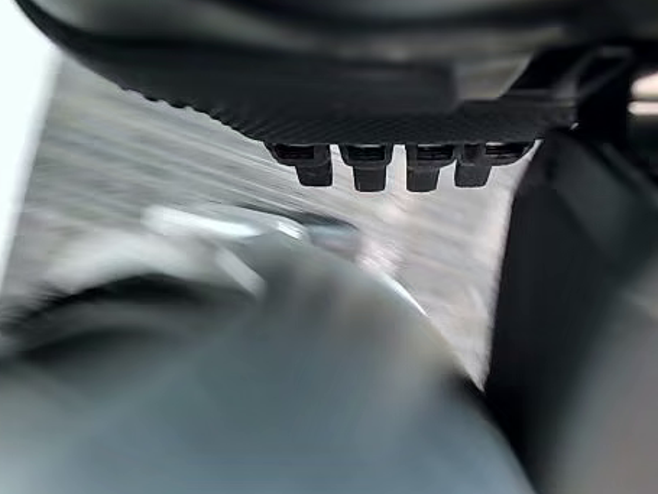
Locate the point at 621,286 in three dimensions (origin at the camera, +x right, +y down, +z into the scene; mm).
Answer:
(41, 6, 56)

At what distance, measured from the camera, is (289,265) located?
0.159 m

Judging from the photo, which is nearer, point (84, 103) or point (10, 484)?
point (10, 484)

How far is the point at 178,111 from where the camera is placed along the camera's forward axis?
61.1 centimetres

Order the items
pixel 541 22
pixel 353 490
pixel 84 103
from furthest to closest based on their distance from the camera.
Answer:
pixel 84 103, pixel 353 490, pixel 541 22

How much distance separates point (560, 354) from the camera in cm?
6.6

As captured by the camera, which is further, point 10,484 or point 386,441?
point 10,484

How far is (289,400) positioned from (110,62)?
66 mm

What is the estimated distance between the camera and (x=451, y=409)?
0.286 ft

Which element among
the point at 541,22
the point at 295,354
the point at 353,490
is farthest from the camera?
the point at 295,354

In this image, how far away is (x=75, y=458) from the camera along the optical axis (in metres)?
0.080

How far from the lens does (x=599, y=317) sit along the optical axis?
0.194ft

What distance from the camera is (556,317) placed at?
6.6 cm

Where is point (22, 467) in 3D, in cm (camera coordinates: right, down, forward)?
(-7.0, 5.1, 10.9)

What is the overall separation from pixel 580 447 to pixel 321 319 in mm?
68

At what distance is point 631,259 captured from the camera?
53mm

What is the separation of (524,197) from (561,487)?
0.053m

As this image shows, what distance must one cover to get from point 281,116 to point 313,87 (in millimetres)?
10

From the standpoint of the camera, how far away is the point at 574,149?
5.7cm

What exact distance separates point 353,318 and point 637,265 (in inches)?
3.00

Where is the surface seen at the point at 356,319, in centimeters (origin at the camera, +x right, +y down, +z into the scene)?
(0.8, 2.0, 11.8)

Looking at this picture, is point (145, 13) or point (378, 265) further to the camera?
point (378, 265)

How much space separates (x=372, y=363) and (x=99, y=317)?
2.63 inches
